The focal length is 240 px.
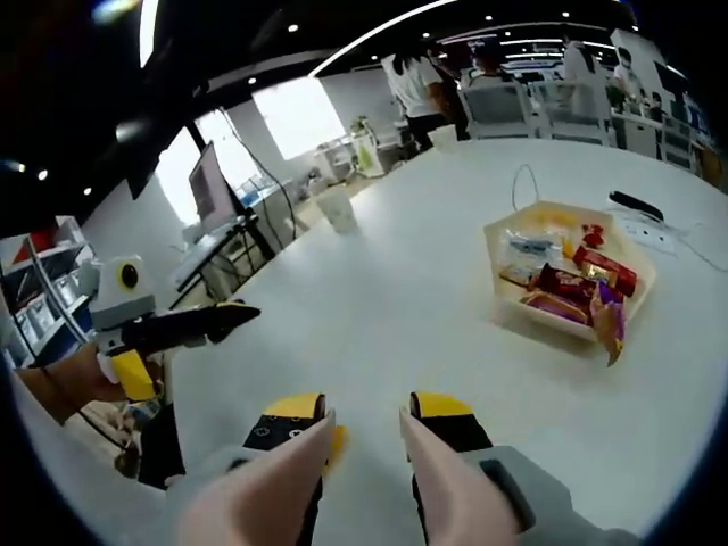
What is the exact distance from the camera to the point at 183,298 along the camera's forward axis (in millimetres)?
3319

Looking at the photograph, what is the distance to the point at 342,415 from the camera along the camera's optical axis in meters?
0.188

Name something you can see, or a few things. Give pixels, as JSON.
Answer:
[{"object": "cable", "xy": [688, 245]}, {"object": "container", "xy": [635, 298]}]

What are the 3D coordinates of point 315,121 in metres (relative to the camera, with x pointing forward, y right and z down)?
(4.105, -1.082, -3.326)

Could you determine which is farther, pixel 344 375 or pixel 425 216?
pixel 425 216

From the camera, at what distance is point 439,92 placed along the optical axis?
1181mm

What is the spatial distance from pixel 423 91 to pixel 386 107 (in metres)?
4.483

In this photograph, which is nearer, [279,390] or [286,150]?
[279,390]

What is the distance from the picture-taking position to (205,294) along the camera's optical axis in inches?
113.85

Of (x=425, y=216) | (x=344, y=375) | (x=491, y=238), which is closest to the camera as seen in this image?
(x=344, y=375)

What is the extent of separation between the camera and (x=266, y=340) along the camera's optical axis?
12.25 inches

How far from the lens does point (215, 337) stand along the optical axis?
36.0 centimetres

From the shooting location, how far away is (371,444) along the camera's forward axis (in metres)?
0.159

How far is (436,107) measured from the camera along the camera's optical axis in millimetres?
1304

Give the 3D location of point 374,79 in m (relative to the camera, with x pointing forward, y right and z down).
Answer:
(4.281, 0.163, -4.883)

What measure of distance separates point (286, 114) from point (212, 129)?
1.503 meters

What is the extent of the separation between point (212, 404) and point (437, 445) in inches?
12.70

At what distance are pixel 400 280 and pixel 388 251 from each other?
76 millimetres
